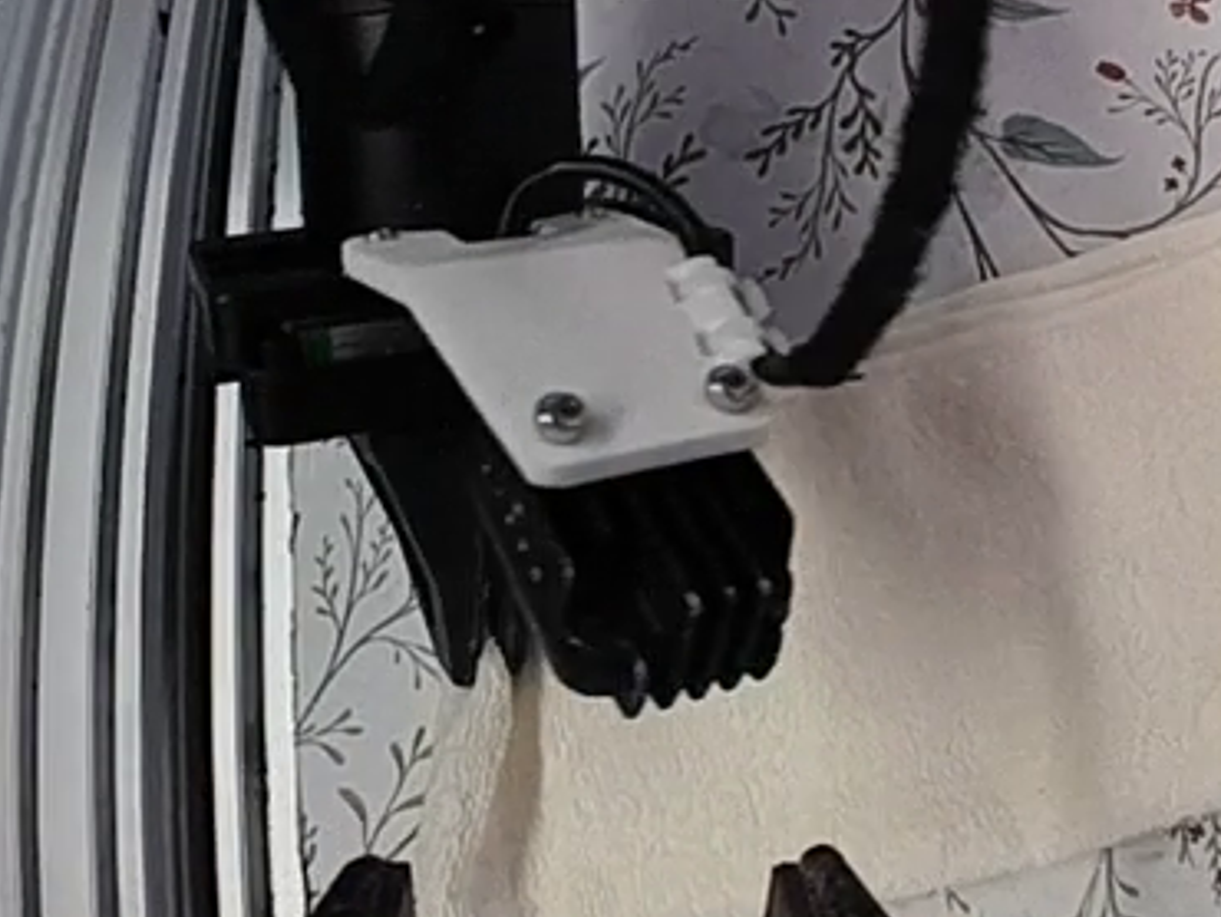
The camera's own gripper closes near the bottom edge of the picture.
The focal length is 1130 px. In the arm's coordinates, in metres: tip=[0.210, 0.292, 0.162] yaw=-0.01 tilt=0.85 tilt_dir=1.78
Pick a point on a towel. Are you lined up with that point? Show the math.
Towel: at (1117, 582)
Where the gripper would land if lowered vertically: (762, 810)
Offset right in the picture ≈ 0.085 m
Offset up in the picture ≈ 0.044 m
Picture right, in the arm's axes = (cos(yaw), sin(yaw)) = (cos(-0.01), sin(-0.01)) = (1.000, -0.010)
Picture up, in the arm's axes = (-sin(yaw), cos(yaw)) = (0.010, 1.000)
Move = offset right × picture right + offset up × picture up = 0.085 × (1.000, -0.010) + 0.044 × (0.010, 1.000) = (0.085, 0.043) m
New position = tip + move = (0.210, 0.292) + (0.085, 0.043) = (0.295, 0.335) m
Length of the move = √(0.085² + 0.043²) = 0.095 m
Lined up (within 0.02 m)? 0.095 ≥ 0.02, so no
